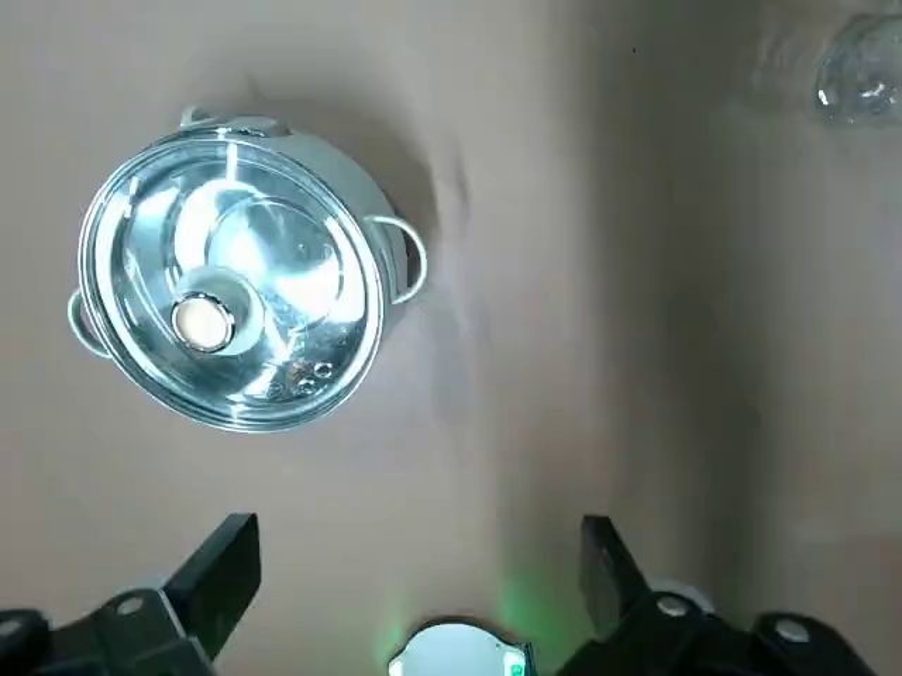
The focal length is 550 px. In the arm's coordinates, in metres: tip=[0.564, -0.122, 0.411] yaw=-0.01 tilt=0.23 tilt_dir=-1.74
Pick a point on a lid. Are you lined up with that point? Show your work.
Lid: at (233, 289)
Going straight down, the gripper lands at: (467, 252)
Gap right in the image ≈ -0.164 m
Gap up in the image ≈ 0.005 m, after correcting for the viewing angle (in raw pixels, the point is below the landing spot)
Image right, in the arm's axes = (cos(yaw), sin(yaw)) = (cos(-0.01), sin(-0.01)) = (1.000, -0.010)
Image up, in the arm's axes = (-sin(yaw), cos(yaw)) = (0.010, 1.000)
Move = gap right * image right + gap up * image up = -0.164 * (1.000, -0.010) + 0.005 * (0.010, 1.000) = (-0.164, 0.007) m
Goal = tip + move = (0.564, -0.122) + (-0.164, 0.007) = (0.400, -0.115) m
Distance to move = sqrt((-0.164)^2 + 0.007^2) = 0.164 m
Lined up (within 0.02 m)? 0.164 >= 0.02, so no
